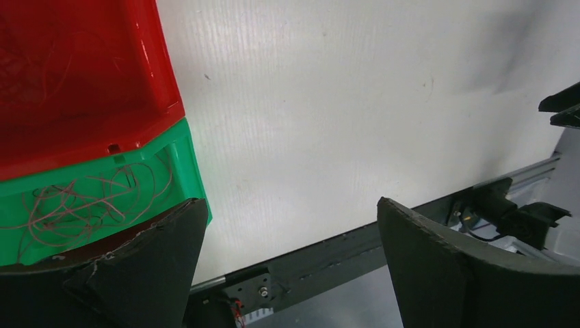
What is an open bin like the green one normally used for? It is normally used for holding and sorting small items or parts.
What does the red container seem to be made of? Plastic
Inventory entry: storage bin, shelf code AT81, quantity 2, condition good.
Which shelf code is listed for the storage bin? The storage bin's shelf code is AT81.
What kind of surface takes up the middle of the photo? A plain, whitish flat tabletop
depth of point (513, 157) 62.7 centimetres
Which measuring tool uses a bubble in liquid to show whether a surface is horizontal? A spirit level
